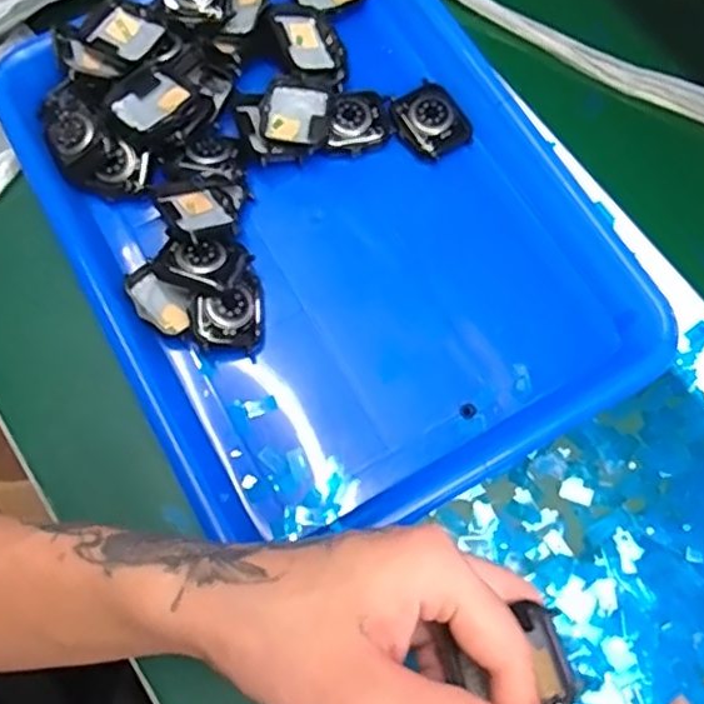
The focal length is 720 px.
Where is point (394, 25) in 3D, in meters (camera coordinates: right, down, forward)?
(0.025, -0.197, 0.433)

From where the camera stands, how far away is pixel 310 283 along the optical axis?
39.1 centimetres

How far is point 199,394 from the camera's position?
365 millimetres

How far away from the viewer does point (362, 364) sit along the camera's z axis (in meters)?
0.38

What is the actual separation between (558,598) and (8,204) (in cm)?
35.8

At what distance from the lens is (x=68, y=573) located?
0.26 m

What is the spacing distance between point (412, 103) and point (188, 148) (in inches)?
5.05

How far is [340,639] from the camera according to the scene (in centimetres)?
22.4

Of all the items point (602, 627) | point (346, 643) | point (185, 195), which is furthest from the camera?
point (185, 195)

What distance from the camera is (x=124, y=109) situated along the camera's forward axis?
1.243 feet

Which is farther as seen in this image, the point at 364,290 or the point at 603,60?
the point at 603,60

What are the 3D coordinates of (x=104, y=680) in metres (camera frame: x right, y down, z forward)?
(-0.150, 0.198, 0.432)

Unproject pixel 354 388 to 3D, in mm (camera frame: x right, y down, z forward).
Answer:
(1, 19, 376)

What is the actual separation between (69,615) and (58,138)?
0.839ft

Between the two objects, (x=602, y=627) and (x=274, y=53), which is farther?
(x=274, y=53)

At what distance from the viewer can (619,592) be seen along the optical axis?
1.131ft

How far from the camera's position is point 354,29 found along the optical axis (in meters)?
0.43

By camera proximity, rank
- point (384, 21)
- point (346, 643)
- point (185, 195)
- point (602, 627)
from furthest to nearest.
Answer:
1. point (384, 21)
2. point (185, 195)
3. point (602, 627)
4. point (346, 643)

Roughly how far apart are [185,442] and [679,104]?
341mm

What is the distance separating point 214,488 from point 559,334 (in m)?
0.19

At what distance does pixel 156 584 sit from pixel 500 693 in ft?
0.39

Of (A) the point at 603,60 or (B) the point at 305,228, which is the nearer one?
(B) the point at 305,228

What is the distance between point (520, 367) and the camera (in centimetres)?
37.2
